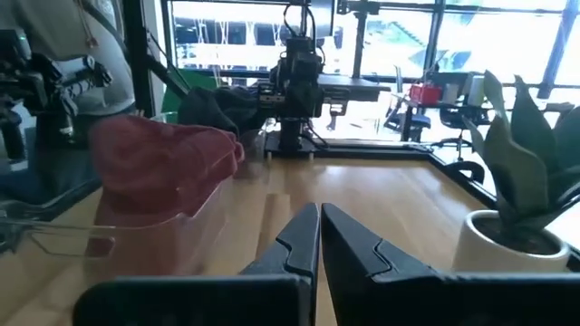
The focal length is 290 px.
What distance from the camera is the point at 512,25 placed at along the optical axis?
3620 mm

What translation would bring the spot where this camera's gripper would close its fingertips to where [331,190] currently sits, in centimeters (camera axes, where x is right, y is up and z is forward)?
(6.0, -3.5, 47.4)

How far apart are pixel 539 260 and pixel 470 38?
4.301 meters

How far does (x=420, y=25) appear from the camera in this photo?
3.699m

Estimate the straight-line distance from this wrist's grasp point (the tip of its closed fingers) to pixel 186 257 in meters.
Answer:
0.267

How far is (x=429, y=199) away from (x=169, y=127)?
471 mm

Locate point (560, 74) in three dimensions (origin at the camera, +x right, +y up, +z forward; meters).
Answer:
(3.285, 1.105, 3.615)

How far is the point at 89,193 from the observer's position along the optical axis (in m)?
0.527

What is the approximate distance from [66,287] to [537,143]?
50.1cm

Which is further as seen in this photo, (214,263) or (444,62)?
(444,62)

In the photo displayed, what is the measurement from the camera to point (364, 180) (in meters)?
0.636

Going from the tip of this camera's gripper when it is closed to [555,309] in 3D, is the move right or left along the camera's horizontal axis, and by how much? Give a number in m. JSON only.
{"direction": "right", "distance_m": 0.021}

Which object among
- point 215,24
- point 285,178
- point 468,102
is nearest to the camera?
point 285,178

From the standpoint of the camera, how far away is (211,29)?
353.7 cm

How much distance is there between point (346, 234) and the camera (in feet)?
0.256

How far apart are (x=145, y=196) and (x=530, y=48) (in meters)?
4.845

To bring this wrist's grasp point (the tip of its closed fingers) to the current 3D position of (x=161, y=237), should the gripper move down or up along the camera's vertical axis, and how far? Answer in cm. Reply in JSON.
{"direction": "down", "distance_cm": 4.9}

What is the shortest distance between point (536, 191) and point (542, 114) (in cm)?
6.9

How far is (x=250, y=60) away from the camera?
3.624m

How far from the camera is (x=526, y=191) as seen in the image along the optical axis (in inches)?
10.41

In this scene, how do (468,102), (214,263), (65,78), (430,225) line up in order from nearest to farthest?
(214,263) → (430,225) → (65,78) → (468,102)

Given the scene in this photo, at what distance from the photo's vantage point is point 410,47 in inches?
149.06

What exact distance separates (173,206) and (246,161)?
28.4 centimetres

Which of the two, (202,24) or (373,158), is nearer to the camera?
(373,158)

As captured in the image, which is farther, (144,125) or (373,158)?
(373,158)

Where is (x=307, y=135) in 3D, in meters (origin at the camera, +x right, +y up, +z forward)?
(0.032, 0.076, 0.786)

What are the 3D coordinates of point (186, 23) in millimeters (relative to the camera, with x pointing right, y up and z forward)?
(-1320, 1687, 3524)
